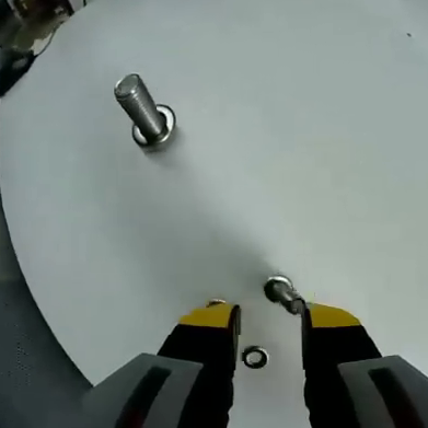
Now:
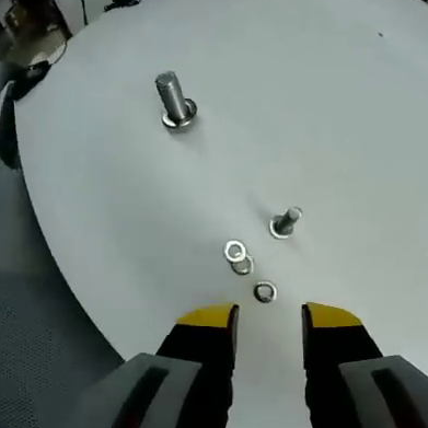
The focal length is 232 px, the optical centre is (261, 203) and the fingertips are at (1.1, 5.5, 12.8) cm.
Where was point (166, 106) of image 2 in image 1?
[134, 120]
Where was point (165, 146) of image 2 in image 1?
[140, 165]
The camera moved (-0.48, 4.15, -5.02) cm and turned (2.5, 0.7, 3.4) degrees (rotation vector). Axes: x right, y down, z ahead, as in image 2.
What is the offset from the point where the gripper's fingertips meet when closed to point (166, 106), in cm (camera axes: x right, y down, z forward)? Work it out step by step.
In image 1: (134, 120)
Lens distortion: too large to triangulate
Depth by eye ~ 18.3 cm
Right of the camera ~ -8.5 cm
Down from the camera ~ -8.6 cm
Offset = (right, down, depth) - fingertips = (-8.5, -8.6, 18.3) - (1.1, 5.5, 12.8) = (-9.6, -14.1, 5.5) cm
Between the fingers? no
